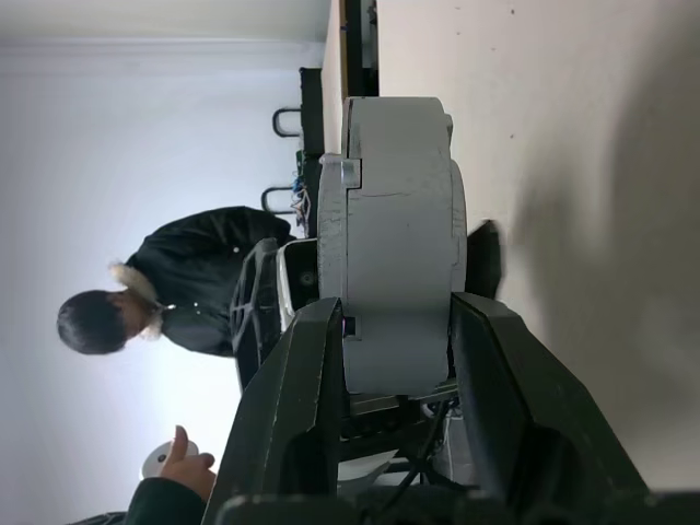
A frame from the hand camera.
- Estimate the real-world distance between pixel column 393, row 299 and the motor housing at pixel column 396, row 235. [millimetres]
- About 14 mm.
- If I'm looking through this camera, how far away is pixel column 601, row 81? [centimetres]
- About 15.6 cm.
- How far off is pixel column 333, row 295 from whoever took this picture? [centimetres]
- About 9.6 cm.
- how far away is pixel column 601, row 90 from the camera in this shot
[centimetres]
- About 15.6 cm.
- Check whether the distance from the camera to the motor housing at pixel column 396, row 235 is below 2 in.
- No.
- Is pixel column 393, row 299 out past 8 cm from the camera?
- Yes.
